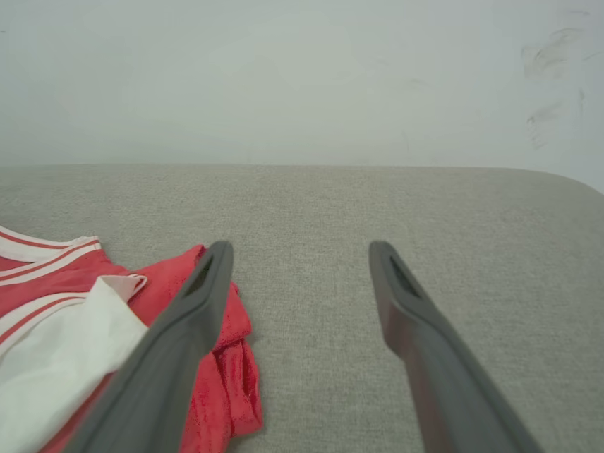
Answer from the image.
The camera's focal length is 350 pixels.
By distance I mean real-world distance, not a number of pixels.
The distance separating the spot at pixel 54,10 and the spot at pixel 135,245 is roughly 18.6 inches.
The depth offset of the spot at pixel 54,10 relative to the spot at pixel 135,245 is 8.6 inches.
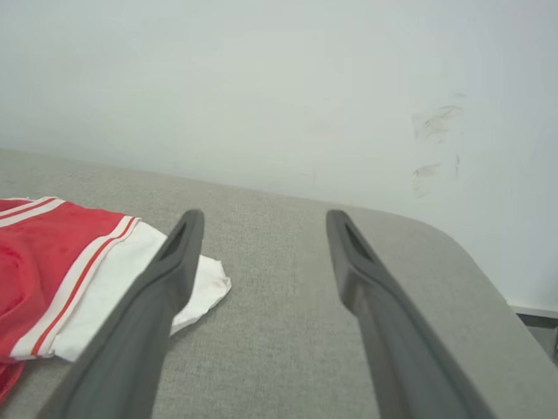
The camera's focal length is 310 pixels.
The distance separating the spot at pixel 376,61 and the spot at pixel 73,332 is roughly 21.5 inches.
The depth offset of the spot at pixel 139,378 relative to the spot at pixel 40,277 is -6.1 inches.
